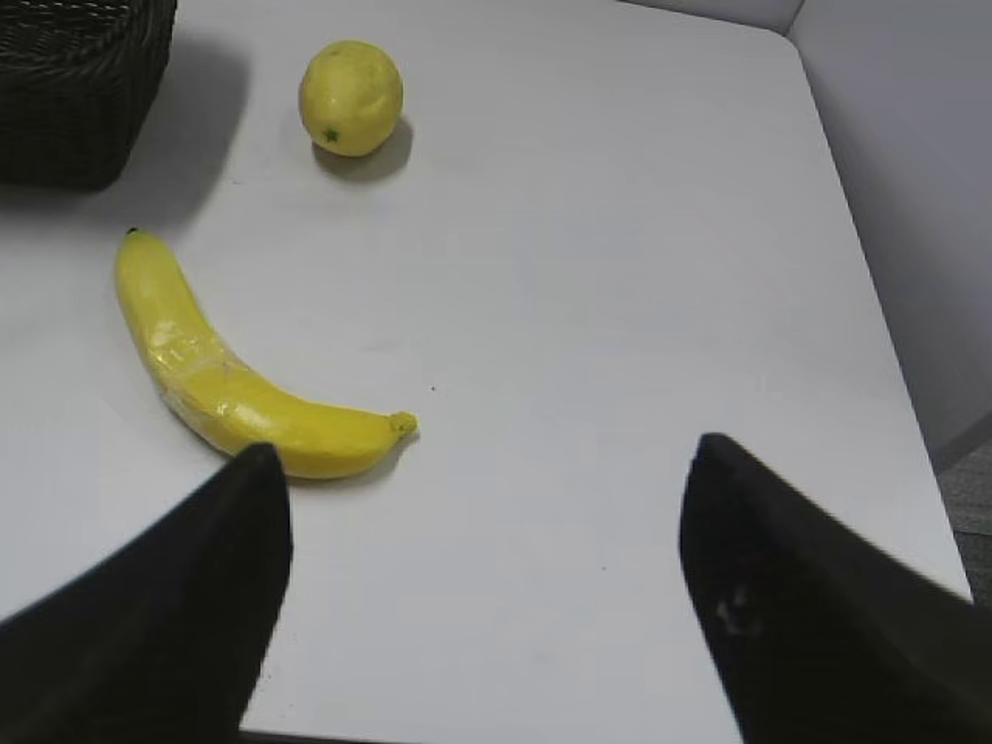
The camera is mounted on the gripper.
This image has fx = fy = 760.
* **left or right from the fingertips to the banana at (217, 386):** left
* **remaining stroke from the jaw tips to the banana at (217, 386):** 22.1 centimeters
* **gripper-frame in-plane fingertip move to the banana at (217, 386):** 12.5 centimeters left, then 9.3 centimeters down
